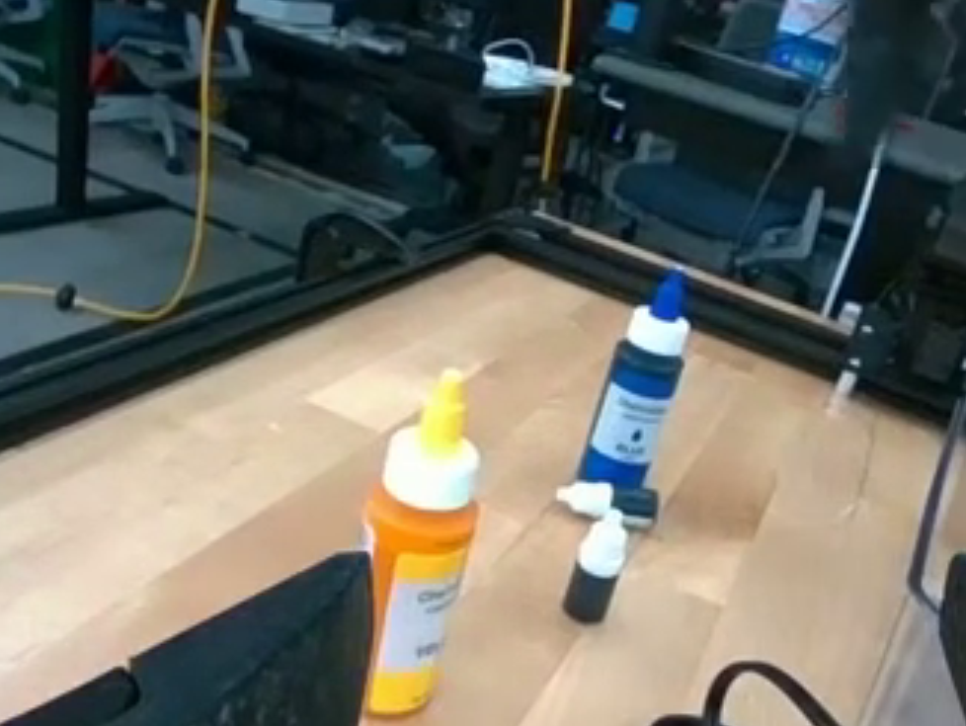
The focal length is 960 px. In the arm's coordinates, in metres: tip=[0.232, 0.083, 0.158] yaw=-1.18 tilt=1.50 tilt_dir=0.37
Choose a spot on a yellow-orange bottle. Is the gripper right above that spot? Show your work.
Yellow-orange bottle: at (416, 517)
Going straight down, the gripper lands: below the picture
Offset right in the picture: about -0.027 m
Offset up in the picture: about 0.164 m
Picture right, in the arm's axes = (cos(yaw), sin(yaw)) = (cos(-1.18), sin(-1.18)) = (0.381, -0.925)
Picture up, in the arm's axes = (-sin(yaw), cos(yaw)) = (0.925, 0.381)
Move = offset right * picture right + offset up * picture up = -0.027 * (0.381, -0.925) + 0.164 * (0.925, 0.381) = (0.141, 0.087) m
New position = tip + move = (0.232, 0.083) + (0.141, 0.087) = (0.373, 0.170) m
Distance to move = sqrt(0.141^2 + 0.087^2) = 0.166 m
Lined up (within 0.02 m)? 0.166 >= 0.02, so no
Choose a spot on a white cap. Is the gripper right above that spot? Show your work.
White cap: at (603, 549)
Going straight down, the gripper lands: below the picture
Offset right in the picture: about 0.051 m
Offset up in the picture: about 0.249 m
Picture right, in the arm's axes = (cos(yaw), sin(yaw)) = (cos(-1.18), sin(-1.18)) = (0.381, -0.925)
Picture up, in the arm's axes = (-sin(yaw), cos(yaw)) = (0.925, 0.381)
Move = offset right * picture right + offset up * picture up = 0.051 * (0.381, -0.925) + 0.249 * (0.925, 0.381) = (0.250, 0.048) m
New position = tip + move = (0.232, 0.083) + (0.250, 0.048) = (0.482, 0.131) m
Distance to move = sqrt(0.250^2 + 0.048^2) = 0.255 m
Lined up (within 0.02 m)? 0.255 >= 0.02, so no
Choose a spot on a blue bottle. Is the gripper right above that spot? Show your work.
Blue bottle: at (647, 357)
Going straight down, the gripper lands: below the picture
Offset right in the picture: about 0.058 m
Offset up in the picture: about 0.331 m
Picture right, in the arm's axes = (cos(yaw), sin(yaw)) = (cos(-1.18), sin(-1.18)) = (0.381, -0.925)
Picture up, in the arm's axes = (-sin(yaw), cos(yaw)) = (0.925, 0.381)
Move = offset right * picture right + offset up * picture up = 0.058 * (0.381, -0.925) + 0.331 * (0.925, 0.381) = (0.328, 0.072) m
New position = tip + move = (0.232, 0.083) + (0.328, 0.072) = (0.560, 0.155) m
Distance to move = sqrt(0.328^2 + 0.072^2) = 0.336 m
Lined up (within 0.02 m)? 0.336 >= 0.02, so no
